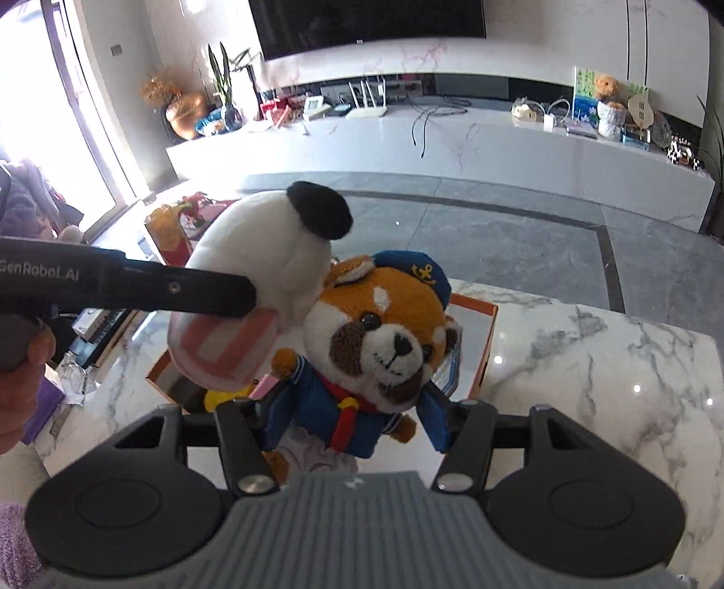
Please report the distance between the lens and the marble counter near <588, 385>.
Options: 0.65m | 0.33m
0.33m

I want the depth gap: how far behind the orange sailor-suited plush fox near <380, 344> is the point at <583, 85>?
Options: 0.94m | 0.45m | 1.98m
0.94m

Which of the point at <162, 62> and the point at <380, 66> is at the greater distance from the camera?
Options: the point at <380, 66> | the point at <162, 62>
the point at <162, 62>

Estimate the camera's range to the point at <470, 98>.
Options: 0.67m | 3.21m | 1.46m | 0.31m
1.46m

does the point at <276, 83> sit closer to the lens than the point at <495, 213> does
Options: Yes | No
No

I'd like to know the distance between the point at <583, 85> and the marble counter near <588, 385>.
Options: 1.55m | 0.44m | 0.23m | 0.82m
1.55m

From this vantage point, how far off is the point at <182, 104>?
Options: 1.84m | 0.89m
1.84m

